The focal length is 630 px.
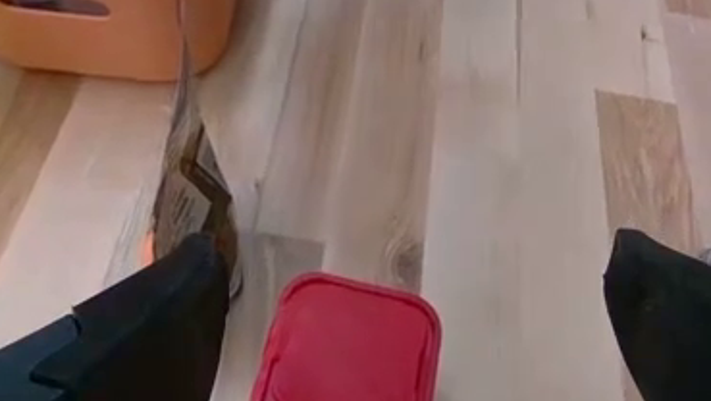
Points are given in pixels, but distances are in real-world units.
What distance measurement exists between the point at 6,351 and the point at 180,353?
23 millimetres

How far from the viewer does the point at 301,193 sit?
291 mm

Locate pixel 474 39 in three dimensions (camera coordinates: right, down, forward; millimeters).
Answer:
(68, -92, 349)

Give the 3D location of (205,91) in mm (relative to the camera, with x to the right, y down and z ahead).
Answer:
(-76, -55, 312)

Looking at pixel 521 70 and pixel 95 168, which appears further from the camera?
pixel 521 70

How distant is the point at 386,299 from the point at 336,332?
1.8cm

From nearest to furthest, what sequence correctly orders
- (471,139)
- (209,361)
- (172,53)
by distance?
1. (209,361)
2. (172,53)
3. (471,139)

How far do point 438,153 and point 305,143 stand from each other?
0.217ft

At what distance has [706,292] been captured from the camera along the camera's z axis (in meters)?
0.080

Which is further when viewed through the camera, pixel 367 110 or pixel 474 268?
pixel 367 110

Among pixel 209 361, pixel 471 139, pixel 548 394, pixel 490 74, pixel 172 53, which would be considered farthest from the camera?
pixel 490 74

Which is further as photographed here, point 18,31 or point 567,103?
point 567,103

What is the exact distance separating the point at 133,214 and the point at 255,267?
0.059 metres

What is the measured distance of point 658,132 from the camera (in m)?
0.331

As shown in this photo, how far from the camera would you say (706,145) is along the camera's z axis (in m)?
0.330

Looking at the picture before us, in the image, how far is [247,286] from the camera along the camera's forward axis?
0.880 ft

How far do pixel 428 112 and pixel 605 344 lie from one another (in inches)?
5.40

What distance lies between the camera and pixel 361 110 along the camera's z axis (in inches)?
12.49

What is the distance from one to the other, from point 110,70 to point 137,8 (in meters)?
0.057

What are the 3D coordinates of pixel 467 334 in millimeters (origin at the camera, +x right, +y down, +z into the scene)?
(47, 56, 268)

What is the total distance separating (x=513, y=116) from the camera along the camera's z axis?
0.326 meters

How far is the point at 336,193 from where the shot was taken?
29.3 centimetres

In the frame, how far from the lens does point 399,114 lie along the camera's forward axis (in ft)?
1.045
